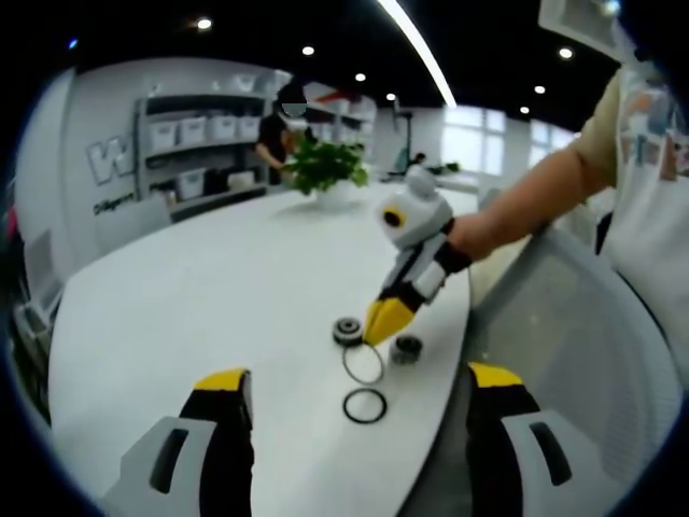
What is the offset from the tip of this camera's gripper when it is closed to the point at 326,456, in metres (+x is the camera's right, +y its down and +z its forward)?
(-0.028, 0.117, 0.040)

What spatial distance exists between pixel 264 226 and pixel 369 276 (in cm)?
47.6

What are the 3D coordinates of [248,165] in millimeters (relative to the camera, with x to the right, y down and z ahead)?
(-1401, -1322, 2613)

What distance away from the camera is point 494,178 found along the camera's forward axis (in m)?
3.955

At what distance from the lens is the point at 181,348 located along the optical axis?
250mm

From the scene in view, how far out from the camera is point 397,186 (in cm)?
173.1

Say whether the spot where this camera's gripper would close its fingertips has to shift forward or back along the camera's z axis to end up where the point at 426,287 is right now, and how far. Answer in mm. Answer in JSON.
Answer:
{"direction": "forward", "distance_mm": 91}

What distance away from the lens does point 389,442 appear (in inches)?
6.68

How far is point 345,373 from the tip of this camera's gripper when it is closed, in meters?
0.150

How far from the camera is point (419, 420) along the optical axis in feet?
0.623

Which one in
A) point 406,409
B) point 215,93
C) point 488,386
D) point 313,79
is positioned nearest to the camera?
point 488,386

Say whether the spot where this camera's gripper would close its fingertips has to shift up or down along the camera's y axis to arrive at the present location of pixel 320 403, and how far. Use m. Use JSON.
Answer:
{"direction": "down", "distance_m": 0.088}

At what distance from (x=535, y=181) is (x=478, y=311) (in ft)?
0.756

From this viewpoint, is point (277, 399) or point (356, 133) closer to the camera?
point (277, 399)

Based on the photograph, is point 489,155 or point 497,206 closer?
point 497,206

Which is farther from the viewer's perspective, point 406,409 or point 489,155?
point 489,155

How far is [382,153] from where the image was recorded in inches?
187.09

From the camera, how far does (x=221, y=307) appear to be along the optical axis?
345 mm

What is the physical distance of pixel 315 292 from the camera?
1.312 feet

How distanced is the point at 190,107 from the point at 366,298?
8.833 ft

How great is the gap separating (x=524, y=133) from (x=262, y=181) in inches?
203.27

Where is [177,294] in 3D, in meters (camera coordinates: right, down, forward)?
(-0.364, 0.061, 0.367)

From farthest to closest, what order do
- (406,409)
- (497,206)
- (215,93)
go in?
(215,93) → (497,206) → (406,409)

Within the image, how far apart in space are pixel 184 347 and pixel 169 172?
8.496ft

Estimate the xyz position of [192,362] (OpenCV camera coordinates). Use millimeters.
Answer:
(-218, 132, 233)

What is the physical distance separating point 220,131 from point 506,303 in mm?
2442

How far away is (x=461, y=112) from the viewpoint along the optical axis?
3798mm
